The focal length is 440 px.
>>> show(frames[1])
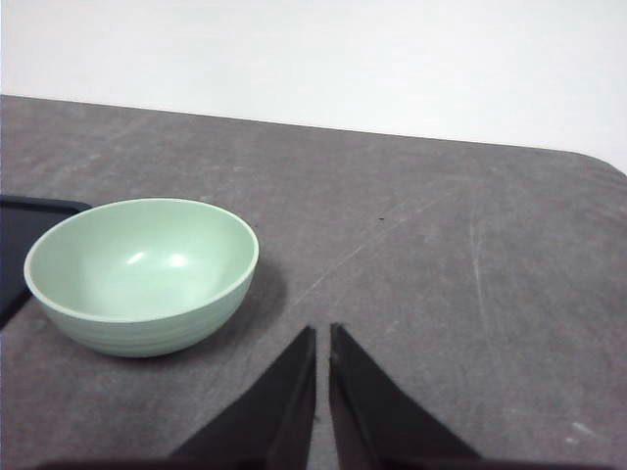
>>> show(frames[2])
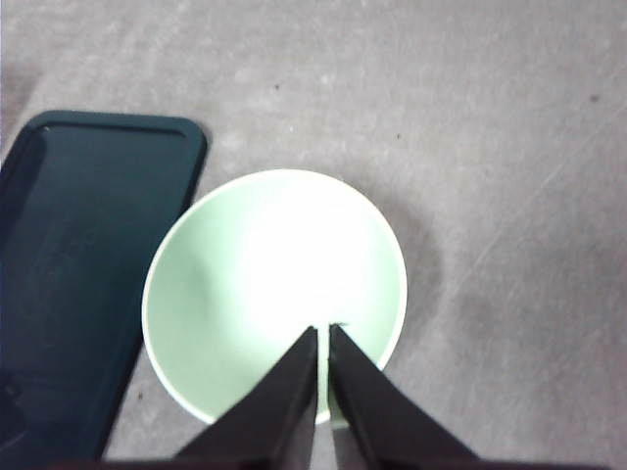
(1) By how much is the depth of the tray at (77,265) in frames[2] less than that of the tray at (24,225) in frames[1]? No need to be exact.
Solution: 3 inches
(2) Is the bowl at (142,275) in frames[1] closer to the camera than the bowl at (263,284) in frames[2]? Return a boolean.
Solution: False
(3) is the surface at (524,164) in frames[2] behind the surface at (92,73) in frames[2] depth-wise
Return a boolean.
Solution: False
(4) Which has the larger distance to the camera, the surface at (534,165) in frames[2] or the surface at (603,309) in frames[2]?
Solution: The surface at (534,165) in frames[2]
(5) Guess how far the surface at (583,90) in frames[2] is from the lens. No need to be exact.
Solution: Around 12 inches
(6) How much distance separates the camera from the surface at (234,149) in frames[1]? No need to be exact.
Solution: Around 23 inches
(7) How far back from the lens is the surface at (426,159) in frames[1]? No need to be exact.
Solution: Around 25 inches
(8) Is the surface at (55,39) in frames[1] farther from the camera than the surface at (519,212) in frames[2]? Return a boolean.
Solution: True
